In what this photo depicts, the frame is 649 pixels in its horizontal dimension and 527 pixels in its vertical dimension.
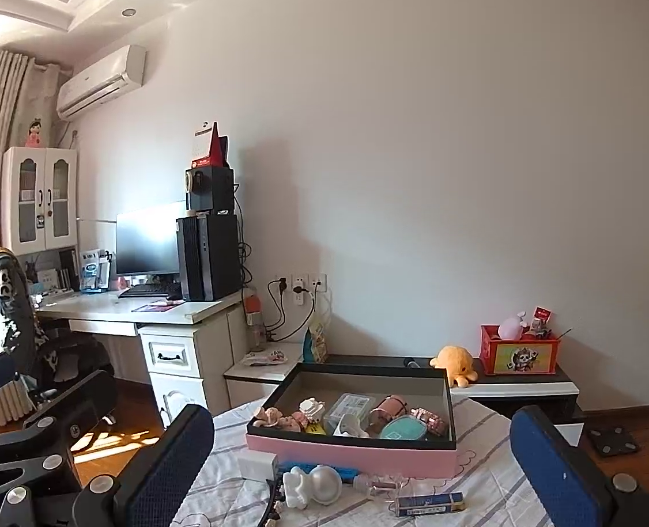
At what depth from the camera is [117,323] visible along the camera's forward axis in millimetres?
1337

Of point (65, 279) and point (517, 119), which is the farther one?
point (65, 279)

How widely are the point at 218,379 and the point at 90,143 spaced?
1.941 meters

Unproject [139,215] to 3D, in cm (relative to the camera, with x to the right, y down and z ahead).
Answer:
(-100.0, -28.1, 172.6)

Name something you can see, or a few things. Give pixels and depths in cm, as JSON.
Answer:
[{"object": "box", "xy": [355, 452], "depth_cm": 39.5}, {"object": "silvery ball", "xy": [328, 483], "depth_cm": 34.8}]

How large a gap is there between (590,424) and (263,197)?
2.059 meters

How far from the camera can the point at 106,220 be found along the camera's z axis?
1996mm

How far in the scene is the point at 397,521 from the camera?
11.99 inches

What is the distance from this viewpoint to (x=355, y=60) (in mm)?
1547

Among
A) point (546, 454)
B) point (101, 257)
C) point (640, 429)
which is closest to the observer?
point (546, 454)

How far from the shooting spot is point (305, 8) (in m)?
1.579

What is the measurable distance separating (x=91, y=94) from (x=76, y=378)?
5.860ft

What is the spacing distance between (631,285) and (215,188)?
6.696 ft

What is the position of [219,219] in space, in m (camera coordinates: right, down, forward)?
(-0.461, -0.198, 1.509)

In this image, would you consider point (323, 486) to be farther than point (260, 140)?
No

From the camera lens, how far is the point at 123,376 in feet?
7.003

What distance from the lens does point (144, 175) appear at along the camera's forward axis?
189.4 cm

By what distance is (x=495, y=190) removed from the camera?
1441 millimetres
